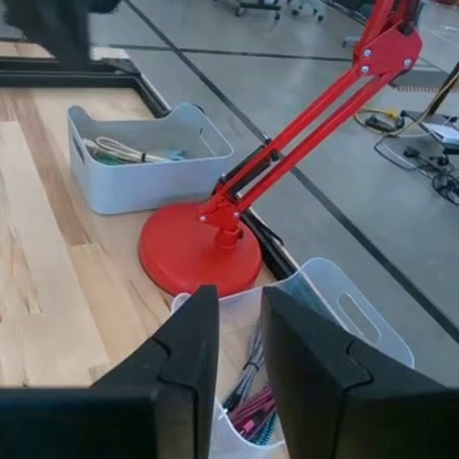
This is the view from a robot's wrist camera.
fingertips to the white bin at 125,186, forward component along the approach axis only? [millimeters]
~389 mm
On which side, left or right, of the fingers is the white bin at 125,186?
left
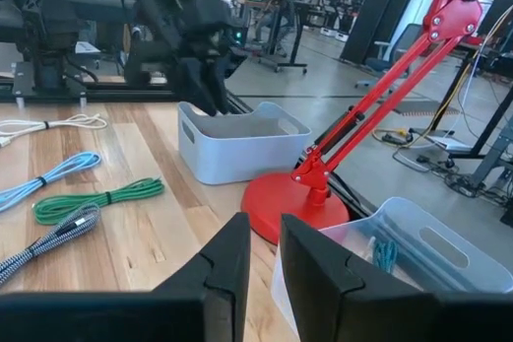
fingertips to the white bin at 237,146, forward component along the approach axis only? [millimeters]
~342 mm
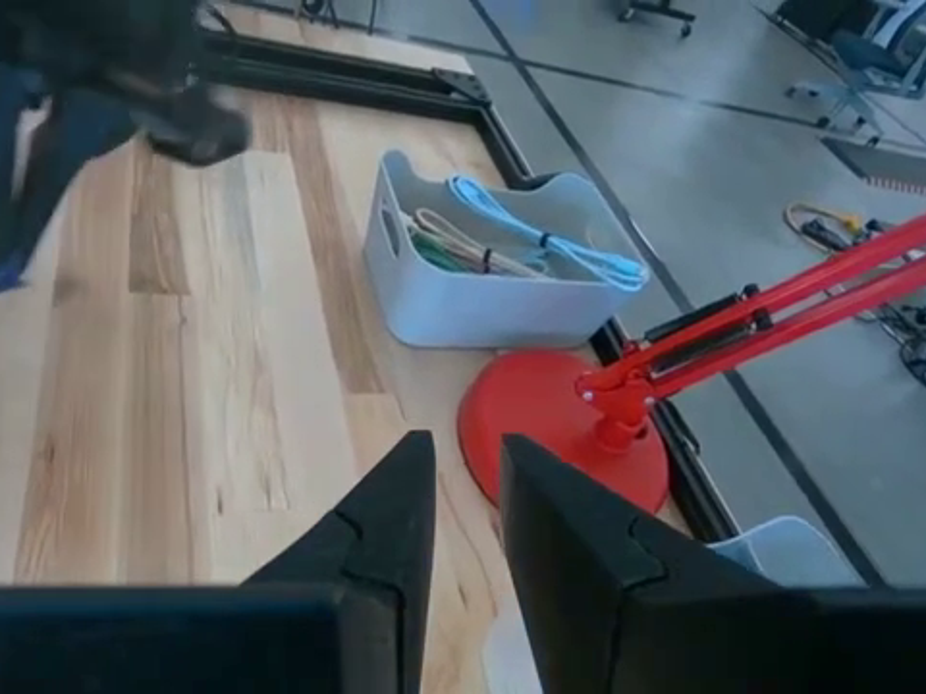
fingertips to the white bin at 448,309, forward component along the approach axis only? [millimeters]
~321 mm
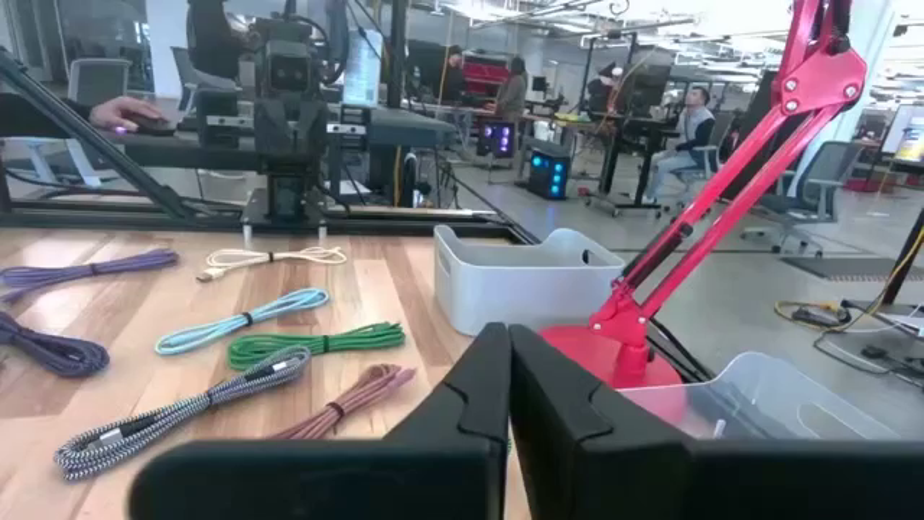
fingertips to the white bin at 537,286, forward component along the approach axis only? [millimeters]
~340 mm
